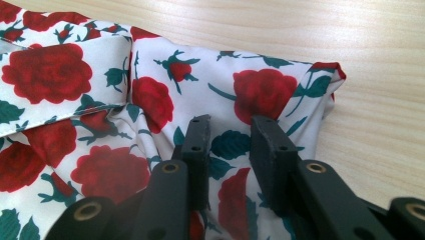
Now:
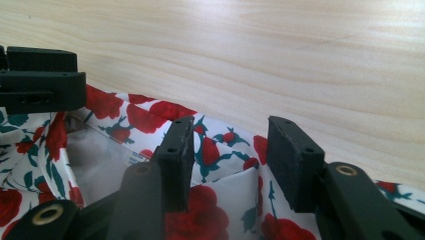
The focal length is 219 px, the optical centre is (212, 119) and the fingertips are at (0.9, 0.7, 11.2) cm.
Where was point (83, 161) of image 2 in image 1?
out of view
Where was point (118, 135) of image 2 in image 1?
[10, 35]
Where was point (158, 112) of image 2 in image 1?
[56, 17]
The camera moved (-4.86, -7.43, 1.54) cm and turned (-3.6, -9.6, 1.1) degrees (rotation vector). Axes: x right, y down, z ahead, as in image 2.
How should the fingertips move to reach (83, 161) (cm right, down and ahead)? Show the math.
Match in image 1: out of view, so can't triangulate
Depth ≈ 13.6 cm
Right of the camera = (x − centre x) × depth / focal length = (83 − 212) × 13.6 / 219 = -8.0 cm
Down from the camera = (y − centre y) × depth / focal length = (161 − 119) × 13.6 / 219 = 2.6 cm
Offset = (right, down, depth) − fingertips = (-8.0, 2.6, 13.6) − (0.9, 0.7, 11.2) = (-8.9, 1.9, 2.4) cm
Between the fingers? no
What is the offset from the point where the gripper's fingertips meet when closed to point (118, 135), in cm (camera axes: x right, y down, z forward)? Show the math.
Match in image 1: (10, 35)
Lens distortion: small
Corrected for the turn = (10, 35) rotated by (3.6, 9.6, -1.1) degrees = (64, 34)
Parallax in y = 34 − 135 = -101 px
Pixels from centre = 34 − 119 = -85 px
Depth = (focal length × move down − pixels from centre × move ahead) / parallax = (219 × (-7.43) − (-85) × 1.54) / (-101) = (-1627.17 − (-130.9)) / (-101) = -1496.27 / (-101) = 14.8 cm
Right of the camera = (x − centre x) × depth / focal length = (118 − 212) × 14.8 / 219 = -6.4 cm
Down from the camera = (y − centre y) × depth / focal length = (135 − 119) × 14.8 / 219 = 1.1 cm
Offset = (right, down, depth) − fingertips = (-6.4, 1.1, 14.8) − (0.9, 0.7, 11.2) = (-7.3, 0.4, 3.6) cm
Between the fingers? no
